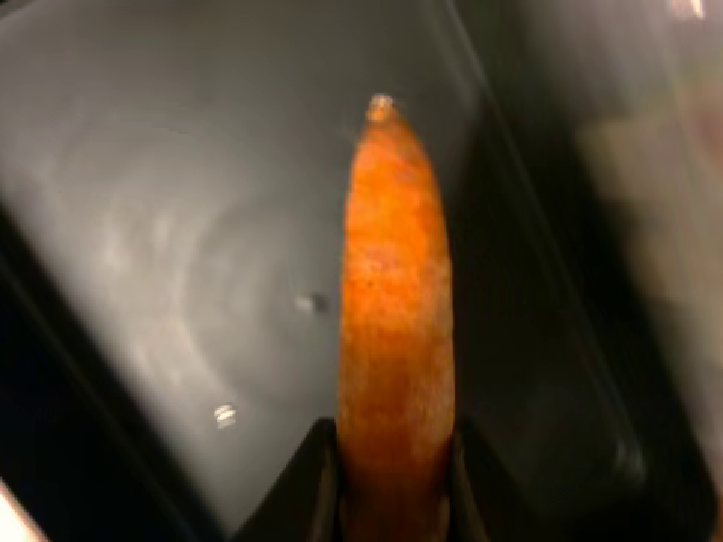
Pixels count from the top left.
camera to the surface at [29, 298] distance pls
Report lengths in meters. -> 0.161 meters
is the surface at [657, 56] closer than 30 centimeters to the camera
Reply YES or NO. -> YES
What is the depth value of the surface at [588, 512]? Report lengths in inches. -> 7.2 inches
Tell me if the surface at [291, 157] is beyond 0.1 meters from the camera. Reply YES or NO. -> YES
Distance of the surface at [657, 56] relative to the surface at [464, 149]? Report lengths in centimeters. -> 6.7 centimeters
